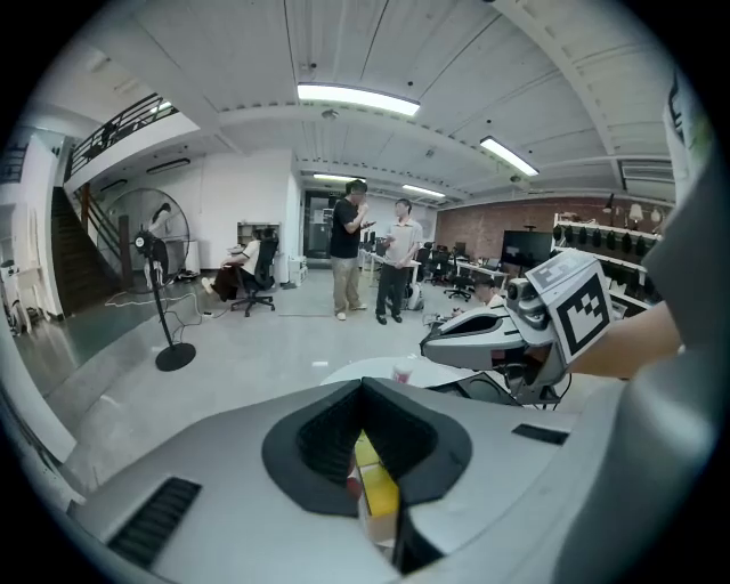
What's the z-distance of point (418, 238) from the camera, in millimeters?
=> 1999
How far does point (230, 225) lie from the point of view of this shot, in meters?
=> 2.859
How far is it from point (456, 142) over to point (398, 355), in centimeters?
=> 336.3
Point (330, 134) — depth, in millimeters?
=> 2340
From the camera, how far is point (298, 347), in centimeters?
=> 163.5
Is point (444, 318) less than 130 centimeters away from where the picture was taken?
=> no
